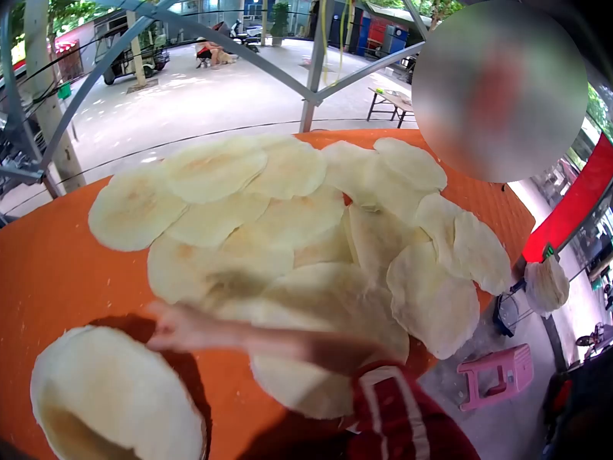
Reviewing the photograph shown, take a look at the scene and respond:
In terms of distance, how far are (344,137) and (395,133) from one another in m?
0.39

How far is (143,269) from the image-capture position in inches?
18.62

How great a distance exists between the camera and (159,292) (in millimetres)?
455

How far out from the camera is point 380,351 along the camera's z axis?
0.27 metres

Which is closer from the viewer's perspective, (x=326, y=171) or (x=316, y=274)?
(x=316, y=274)

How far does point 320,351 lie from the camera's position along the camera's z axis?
0.894 feet

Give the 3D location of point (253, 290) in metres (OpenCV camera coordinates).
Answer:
(-0.121, 0.139, 0.522)

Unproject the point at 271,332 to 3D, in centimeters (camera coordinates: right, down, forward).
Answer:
(-4.1, 12.5, 26.7)

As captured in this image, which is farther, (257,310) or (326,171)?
(326,171)

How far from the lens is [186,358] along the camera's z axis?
0.39m

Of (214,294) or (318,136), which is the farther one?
(318,136)

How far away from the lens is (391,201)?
2.638 ft

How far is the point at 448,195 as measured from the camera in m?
0.95

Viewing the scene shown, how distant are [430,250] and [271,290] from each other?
531 mm

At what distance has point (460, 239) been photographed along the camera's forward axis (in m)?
0.78

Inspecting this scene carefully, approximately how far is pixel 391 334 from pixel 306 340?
0.35 m

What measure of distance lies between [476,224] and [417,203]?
1.193 feet

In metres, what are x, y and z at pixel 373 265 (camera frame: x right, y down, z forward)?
(0.186, 0.098, 0.631)

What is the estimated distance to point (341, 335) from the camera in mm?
278

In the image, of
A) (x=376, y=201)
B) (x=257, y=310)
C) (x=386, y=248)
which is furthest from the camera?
(x=376, y=201)

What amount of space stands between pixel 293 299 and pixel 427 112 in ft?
2.77

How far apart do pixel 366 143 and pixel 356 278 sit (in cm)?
70.2

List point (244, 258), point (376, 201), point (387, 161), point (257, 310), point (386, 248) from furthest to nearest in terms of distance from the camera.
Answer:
point (387, 161) > point (376, 201) > point (386, 248) > point (244, 258) > point (257, 310)
